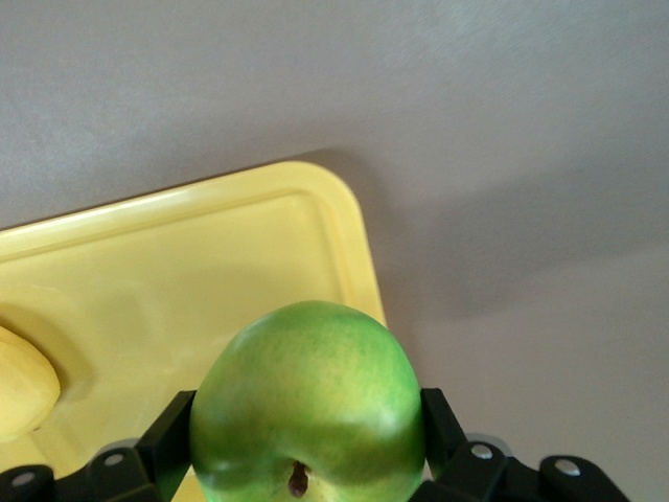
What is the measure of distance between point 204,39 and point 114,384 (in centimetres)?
25.5

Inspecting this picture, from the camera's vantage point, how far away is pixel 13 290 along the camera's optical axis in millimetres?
277

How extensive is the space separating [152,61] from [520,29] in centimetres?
19.7

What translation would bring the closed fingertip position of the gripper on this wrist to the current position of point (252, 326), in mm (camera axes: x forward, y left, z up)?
(-27, 18, 35)

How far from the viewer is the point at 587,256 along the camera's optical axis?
255 mm

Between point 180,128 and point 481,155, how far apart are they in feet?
0.57

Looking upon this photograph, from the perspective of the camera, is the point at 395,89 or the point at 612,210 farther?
the point at 612,210

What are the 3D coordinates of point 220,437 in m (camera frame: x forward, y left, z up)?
(0.118, 0.034, -0.054)

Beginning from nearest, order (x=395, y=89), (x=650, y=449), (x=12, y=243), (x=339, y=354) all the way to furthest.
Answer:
(x=339, y=354) < (x=395, y=89) < (x=12, y=243) < (x=650, y=449)

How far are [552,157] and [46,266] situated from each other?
1.074 feet

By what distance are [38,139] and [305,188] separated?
16.6 cm

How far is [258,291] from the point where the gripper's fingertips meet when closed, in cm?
11.8

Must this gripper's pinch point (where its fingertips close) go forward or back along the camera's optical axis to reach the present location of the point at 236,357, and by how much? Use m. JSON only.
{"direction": "back", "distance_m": 0.036}

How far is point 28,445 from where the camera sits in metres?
0.33

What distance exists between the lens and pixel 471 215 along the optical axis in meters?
0.25

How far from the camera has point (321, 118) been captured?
22.8 cm

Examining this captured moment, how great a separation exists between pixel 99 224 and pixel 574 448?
379 millimetres

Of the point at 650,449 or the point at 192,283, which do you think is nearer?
the point at 192,283

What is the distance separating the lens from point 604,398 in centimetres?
29.8

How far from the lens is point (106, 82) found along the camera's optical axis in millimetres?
225

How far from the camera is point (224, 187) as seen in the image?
216 mm

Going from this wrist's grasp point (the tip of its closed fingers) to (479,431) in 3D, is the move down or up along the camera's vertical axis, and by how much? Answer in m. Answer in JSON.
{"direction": "down", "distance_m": 0.080}

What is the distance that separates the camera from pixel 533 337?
11.01 inches

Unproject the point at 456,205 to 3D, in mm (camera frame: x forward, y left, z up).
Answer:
(245, -72, 29)

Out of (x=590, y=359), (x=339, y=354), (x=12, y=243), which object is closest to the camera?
(x=339, y=354)

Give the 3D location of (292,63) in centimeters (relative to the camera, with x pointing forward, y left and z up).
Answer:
(21.8, 2.4, 10.2)
